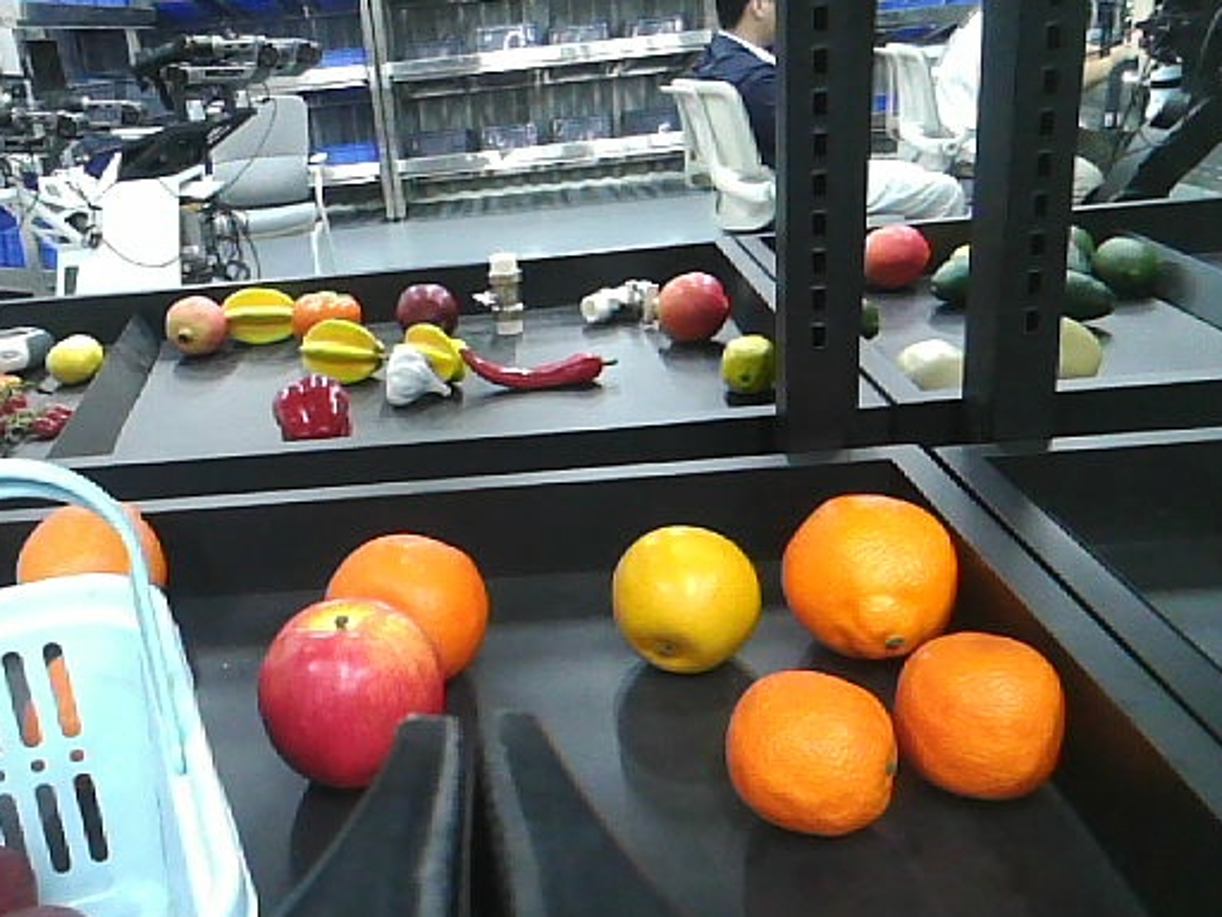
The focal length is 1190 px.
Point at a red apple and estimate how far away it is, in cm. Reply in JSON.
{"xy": [352, 665], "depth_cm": 58.5}
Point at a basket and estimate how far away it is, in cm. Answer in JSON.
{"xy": [113, 805], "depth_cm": 53.1}
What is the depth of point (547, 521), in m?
0.83
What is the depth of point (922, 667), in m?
0.56
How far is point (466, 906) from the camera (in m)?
0.11
